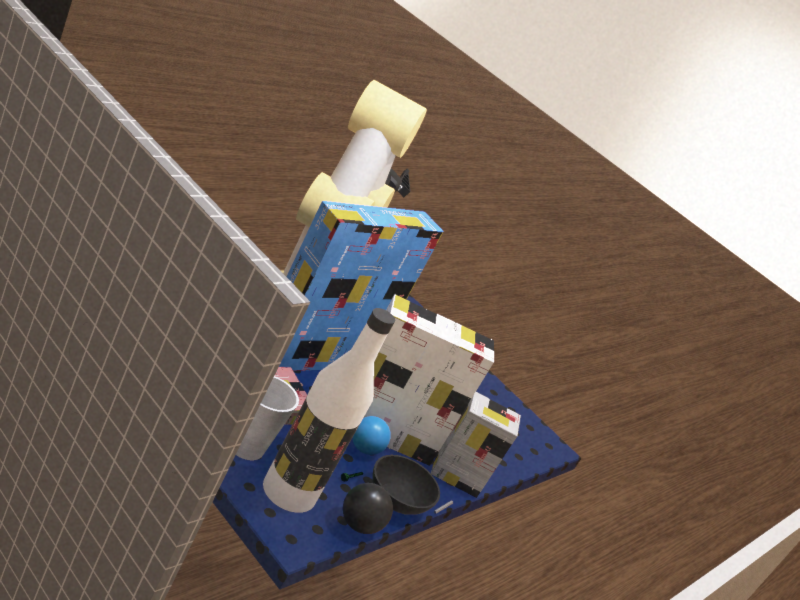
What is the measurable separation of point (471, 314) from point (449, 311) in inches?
3.96

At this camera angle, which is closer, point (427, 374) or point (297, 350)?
point (427, 374)

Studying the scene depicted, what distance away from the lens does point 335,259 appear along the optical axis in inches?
56.97

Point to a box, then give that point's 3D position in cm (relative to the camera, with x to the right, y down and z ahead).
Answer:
[426, 378], at (3.9, 11.4, 144.3)

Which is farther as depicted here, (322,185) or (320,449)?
(322,185)

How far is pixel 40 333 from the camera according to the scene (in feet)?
3.551

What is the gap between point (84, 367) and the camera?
3.383ft

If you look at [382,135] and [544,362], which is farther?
[544,362]

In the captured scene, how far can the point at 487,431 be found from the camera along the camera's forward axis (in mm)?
1449

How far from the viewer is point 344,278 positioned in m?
1.485

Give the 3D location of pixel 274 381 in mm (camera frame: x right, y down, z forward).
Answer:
(-171, 111, 1349)

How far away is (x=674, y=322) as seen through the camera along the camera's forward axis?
4.381m

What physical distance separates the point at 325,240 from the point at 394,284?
0.176m

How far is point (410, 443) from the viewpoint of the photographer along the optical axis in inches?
58.99

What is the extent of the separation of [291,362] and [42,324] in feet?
1.707

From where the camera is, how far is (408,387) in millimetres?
1453

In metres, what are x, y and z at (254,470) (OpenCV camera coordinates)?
(-0.195, 0.229, 1.330)

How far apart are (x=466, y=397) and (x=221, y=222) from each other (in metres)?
0.661
